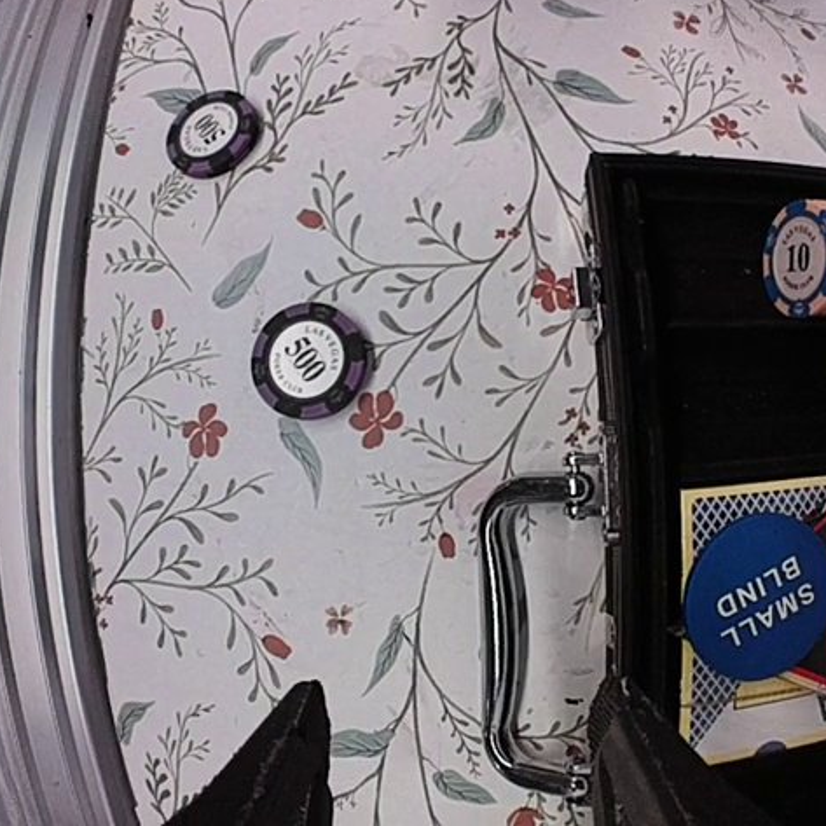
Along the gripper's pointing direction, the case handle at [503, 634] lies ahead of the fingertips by 68 millimetres.
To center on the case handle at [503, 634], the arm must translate right.
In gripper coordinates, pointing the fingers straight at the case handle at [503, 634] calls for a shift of 15 millimetres to the right and 54 millimetres down.
